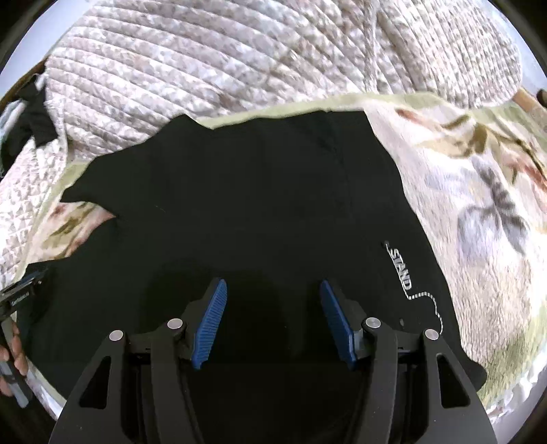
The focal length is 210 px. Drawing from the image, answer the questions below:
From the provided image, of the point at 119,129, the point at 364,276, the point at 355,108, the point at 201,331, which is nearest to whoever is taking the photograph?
the point at 201,331

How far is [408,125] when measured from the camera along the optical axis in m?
0.194

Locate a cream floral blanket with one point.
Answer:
[479, 212]

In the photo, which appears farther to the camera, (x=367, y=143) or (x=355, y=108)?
(x=355, y=108)

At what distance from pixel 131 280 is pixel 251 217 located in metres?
0.107

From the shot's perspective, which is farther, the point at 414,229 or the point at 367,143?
the point at 367,143

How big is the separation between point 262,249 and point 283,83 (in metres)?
0.301

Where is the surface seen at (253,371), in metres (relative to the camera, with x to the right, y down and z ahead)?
(-0.010, 0.074, 0.092)

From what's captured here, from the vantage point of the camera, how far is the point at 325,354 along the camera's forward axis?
93 millimetres

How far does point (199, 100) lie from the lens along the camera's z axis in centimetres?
29.8

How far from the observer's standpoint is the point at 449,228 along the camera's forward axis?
121 millimetres

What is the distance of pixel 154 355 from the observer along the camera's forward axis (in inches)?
2.05

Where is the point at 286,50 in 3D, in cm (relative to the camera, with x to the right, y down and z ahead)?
(2.2, -27.7, 23.7)

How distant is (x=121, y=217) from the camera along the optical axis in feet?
0.556

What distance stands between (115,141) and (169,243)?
0.359m

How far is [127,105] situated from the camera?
10.87 inches

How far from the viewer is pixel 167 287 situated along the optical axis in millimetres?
127

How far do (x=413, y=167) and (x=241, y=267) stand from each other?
179mm
